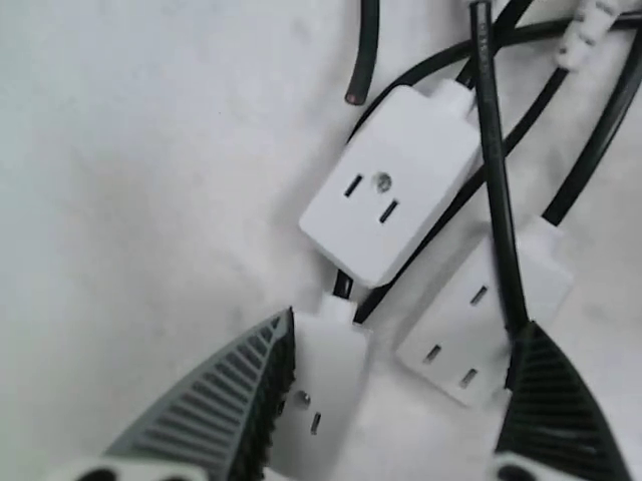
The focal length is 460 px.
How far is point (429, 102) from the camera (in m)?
0.116
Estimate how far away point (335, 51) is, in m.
0.119
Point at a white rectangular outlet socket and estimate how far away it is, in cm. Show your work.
Position in the image: (402, 169)
Edges: (333, 260), (447, 109)
Size in the image = √((447 − 333)² + (260 − 109)²) = 189 px
Physical size ≈ 4.8 cm
Depth = focal length × physical size ÷ size in the image = 460 × 4.8 ÷ 189 = 11.7 cm
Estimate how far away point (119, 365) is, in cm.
16.0
